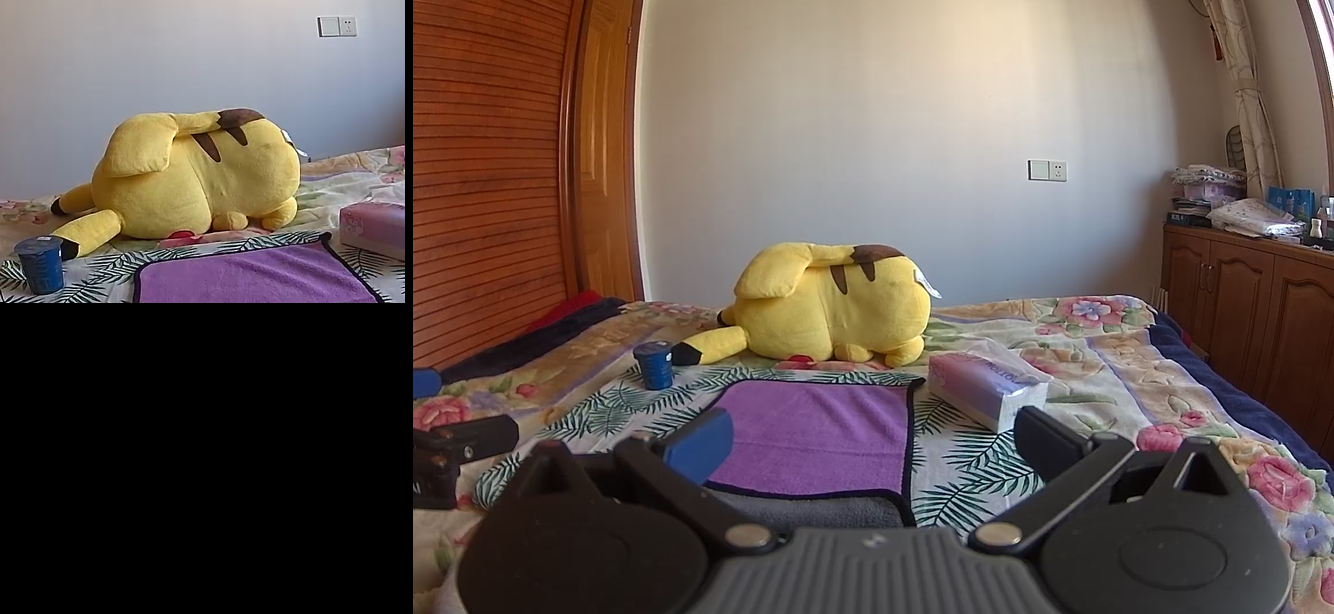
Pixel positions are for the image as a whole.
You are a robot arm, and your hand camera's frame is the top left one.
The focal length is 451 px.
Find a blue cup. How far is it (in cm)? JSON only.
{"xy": [41, 265], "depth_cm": 57.7}
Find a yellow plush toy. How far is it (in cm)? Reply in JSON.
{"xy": [198, 181], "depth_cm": 80.0}
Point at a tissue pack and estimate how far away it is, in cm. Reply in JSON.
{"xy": [398, 232], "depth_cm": 57.0}
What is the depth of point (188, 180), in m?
0.791
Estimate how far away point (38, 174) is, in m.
1.855
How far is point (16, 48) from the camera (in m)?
1.688
